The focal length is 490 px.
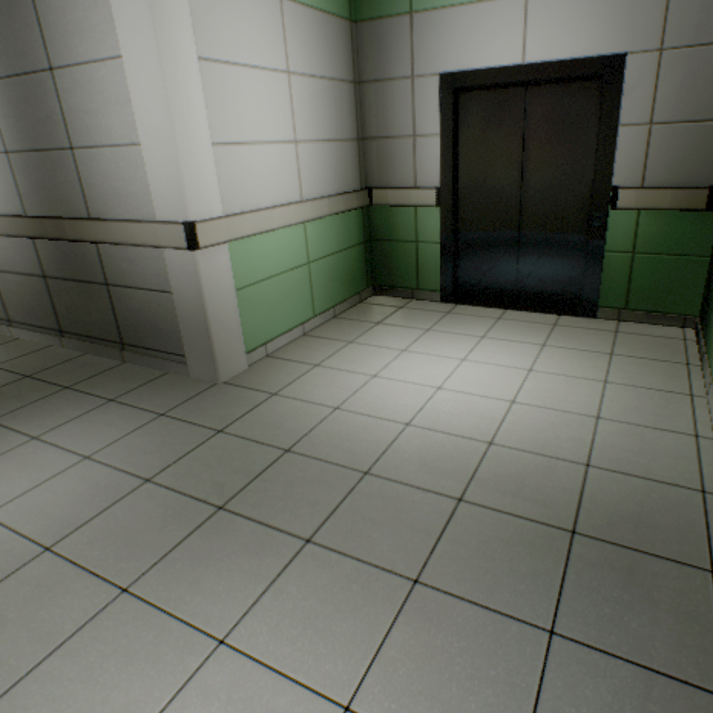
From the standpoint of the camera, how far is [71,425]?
324 centimetres

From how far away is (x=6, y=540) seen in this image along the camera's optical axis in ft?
7.63

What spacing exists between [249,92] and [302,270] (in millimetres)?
1425

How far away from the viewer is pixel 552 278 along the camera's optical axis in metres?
4.47

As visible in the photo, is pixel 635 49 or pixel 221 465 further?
pixel 635 49

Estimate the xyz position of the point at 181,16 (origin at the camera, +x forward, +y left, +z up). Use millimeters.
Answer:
(2871, 1017, 2003)

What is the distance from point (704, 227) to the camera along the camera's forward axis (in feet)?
11.8

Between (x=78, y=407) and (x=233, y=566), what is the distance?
6.63 feet

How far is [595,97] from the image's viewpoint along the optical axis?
3743 millimetres

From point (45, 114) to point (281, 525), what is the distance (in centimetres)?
329

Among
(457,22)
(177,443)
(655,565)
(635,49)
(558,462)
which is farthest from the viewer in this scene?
(457,22)

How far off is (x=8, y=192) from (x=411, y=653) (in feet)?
14.7

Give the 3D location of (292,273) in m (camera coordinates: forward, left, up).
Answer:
(4.17, 0.53, 0.71)

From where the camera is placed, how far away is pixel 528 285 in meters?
4.61

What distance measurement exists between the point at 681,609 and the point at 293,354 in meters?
3.00

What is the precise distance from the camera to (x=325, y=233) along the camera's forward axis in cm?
449

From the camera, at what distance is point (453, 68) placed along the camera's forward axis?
162 inches

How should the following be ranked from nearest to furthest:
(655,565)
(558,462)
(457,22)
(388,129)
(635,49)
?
1. (655,565)
2. (558,462)
3. (635,49)
4. (457,22)
5. (388,129)

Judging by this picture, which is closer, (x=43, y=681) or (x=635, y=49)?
(x=43, y=681)

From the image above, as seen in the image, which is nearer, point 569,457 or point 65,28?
point 569,457

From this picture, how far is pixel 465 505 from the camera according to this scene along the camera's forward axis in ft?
7.38

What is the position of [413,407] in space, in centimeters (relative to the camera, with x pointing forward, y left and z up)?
(310, -37, -31)

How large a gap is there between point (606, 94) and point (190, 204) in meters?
3.20
